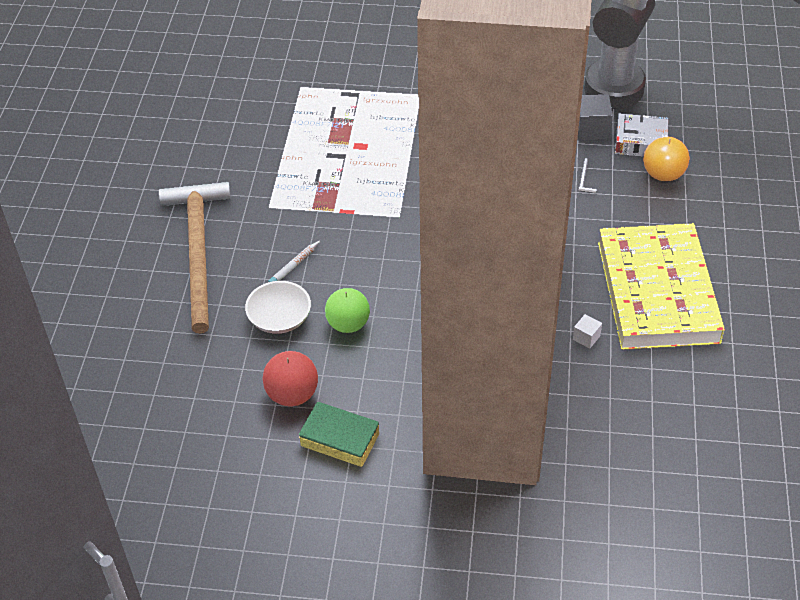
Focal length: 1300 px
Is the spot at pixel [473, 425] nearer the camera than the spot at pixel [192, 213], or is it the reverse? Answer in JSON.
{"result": "spot at pixel [473, 425]"}
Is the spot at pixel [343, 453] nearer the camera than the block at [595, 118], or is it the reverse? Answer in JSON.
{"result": "spot at pixel [343, 453]"}
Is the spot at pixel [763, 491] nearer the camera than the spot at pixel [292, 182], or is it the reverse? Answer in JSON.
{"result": "spot at pixel [763, 491]"}
